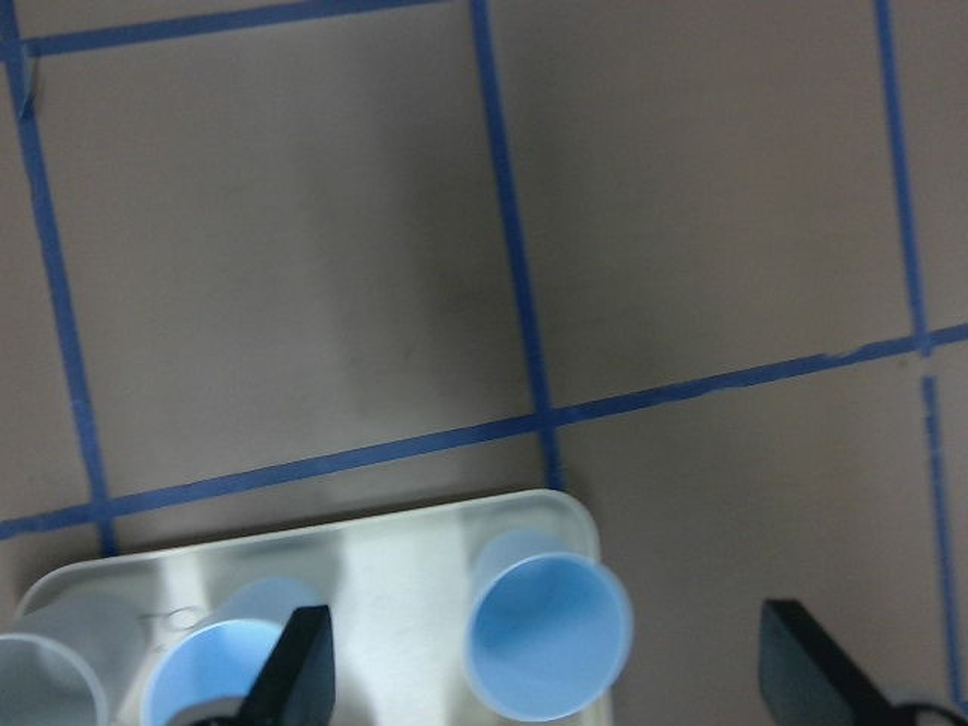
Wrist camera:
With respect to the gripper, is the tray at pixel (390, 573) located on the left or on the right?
left
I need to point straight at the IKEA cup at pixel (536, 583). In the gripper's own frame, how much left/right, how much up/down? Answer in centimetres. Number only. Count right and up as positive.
(1.3, -8.0)
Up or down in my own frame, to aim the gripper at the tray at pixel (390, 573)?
down
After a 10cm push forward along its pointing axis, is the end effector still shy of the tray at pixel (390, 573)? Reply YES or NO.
YES
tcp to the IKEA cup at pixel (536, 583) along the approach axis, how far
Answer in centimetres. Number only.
20.4
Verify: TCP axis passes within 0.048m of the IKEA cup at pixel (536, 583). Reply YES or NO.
NO
